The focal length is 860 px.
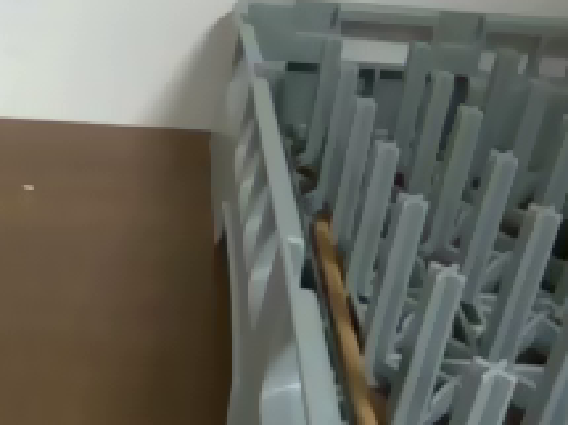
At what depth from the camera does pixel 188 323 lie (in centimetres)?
42.2

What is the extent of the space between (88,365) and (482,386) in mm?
190

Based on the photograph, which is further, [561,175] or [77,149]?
[77,149]

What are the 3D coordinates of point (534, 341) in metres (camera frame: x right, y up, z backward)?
(0.112, -0.060, -0.423)

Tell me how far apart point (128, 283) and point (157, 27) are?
21.7cm

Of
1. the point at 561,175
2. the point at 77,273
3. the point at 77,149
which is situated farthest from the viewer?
the point at 77,149

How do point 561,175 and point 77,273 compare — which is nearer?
point 77,273

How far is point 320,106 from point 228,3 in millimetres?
99

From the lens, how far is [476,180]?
0.582 meters

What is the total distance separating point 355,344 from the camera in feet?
1.267

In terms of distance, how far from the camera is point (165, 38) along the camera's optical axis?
1.937 feet

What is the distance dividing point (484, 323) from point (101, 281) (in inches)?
7.39

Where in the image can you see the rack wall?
(299, 402)

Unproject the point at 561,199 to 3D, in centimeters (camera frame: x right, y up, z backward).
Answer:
(14.2, 0.7, -48.8)

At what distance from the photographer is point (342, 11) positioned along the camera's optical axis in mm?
585

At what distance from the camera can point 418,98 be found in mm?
591

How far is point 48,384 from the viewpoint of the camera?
1.197ft

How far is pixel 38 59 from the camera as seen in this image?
1.914 ft
